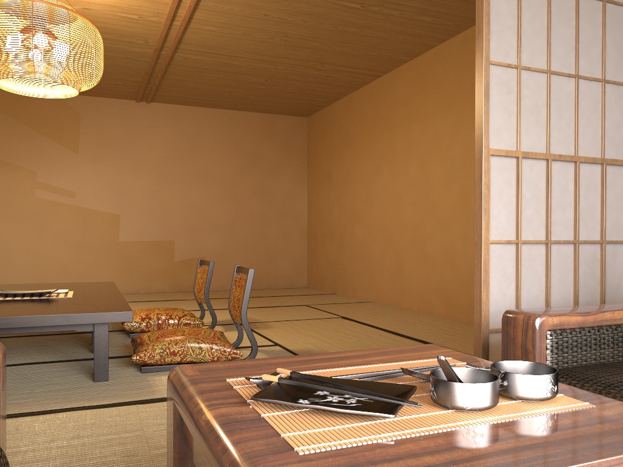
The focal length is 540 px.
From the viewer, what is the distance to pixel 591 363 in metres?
1.37

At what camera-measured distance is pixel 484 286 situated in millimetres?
1755

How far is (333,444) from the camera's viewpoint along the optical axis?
21.5 inches

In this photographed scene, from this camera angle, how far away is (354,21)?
14.5 ft

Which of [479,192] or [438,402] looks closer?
[438,402]

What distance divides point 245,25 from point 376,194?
236 centimetres

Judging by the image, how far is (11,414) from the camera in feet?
7.11

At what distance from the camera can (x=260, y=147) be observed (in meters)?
7.63

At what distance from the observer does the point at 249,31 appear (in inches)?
183

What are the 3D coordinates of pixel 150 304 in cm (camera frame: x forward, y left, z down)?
(586, 175, 65)

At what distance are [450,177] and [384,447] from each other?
4.49 m

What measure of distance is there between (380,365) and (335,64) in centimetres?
504

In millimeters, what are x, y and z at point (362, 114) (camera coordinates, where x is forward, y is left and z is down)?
(6335, -597, -1524)

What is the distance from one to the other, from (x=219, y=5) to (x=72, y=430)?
10.8ft

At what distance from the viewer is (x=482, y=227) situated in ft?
5.74

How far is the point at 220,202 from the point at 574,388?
6.90 m

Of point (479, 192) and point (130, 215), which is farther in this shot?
point (130, 215)

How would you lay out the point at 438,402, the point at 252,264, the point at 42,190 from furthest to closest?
the point at 252,264 > the point at 42,190 > the point at 438,402

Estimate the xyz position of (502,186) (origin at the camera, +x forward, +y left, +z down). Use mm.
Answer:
(3103, -1101, -330)

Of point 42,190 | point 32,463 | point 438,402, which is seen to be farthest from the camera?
point 42,190

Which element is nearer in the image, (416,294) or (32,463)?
(32,463)

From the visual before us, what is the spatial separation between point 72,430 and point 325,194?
18.4 ft

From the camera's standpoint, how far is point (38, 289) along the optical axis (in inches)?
148
